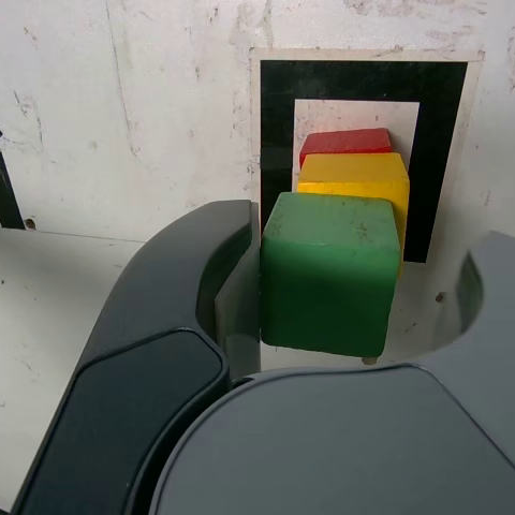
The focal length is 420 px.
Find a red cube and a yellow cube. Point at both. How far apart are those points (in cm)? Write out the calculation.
Red cube: at (346, 140), depth ≈ 19.6 cm
Yellow cube: at (358, 171), depth ≈ 15.7 cm
Difference across the image ≈ 2.3 cm
Depth difference = 19.6 - 15.7 = 3.9 cm
Straight-line distance = √(difference across the image² + depth difference²) = √(2.3² + 3.9²) = 4.5 cm
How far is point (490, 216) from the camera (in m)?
0.218
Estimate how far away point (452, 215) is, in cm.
22.2
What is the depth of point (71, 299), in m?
0.317
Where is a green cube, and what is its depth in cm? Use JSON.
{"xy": [328, 275], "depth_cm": 11.6}
